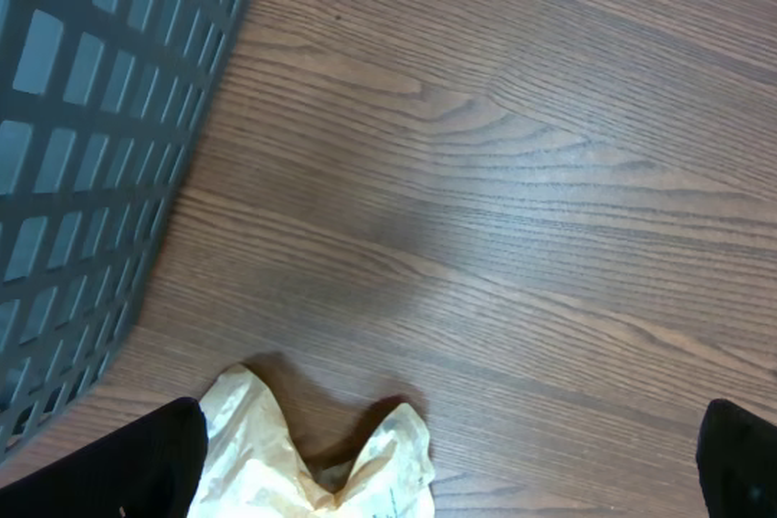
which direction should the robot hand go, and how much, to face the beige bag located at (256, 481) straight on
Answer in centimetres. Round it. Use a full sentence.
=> Lining up the fingers on the beige bag means moving them 13 centimetres to the left and 20 centimetres down.
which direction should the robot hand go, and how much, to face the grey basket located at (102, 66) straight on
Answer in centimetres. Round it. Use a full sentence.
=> Lining up the fingers on the grey basket means moving them 14 centimetres to the left and 6 centimetres up.
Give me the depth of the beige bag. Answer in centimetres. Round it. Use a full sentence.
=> From the lens, the beige bag is about 31 centimetres away.
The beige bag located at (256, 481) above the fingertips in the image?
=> No.
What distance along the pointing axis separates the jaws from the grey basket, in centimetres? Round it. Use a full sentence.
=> The approach-axis offset between the TCP and the grey basket is 13 centimetres.
